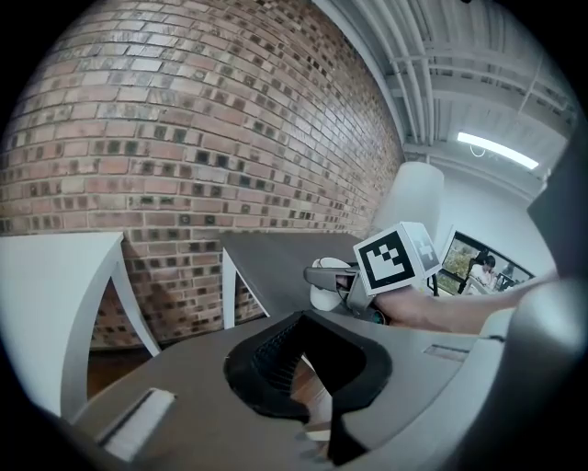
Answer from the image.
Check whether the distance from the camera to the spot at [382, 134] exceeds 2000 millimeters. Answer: Nope.
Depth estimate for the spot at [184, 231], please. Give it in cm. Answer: Approximately 45.7 centimeters.
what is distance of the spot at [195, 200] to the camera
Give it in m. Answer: Approximately 0.448 meters.
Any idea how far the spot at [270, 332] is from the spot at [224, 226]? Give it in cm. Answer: Approximately 59.1 centimeters.
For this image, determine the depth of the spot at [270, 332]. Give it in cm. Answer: Approximately 7.4 centimeters.
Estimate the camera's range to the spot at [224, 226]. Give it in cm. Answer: Approximately 56.9 centimeters.
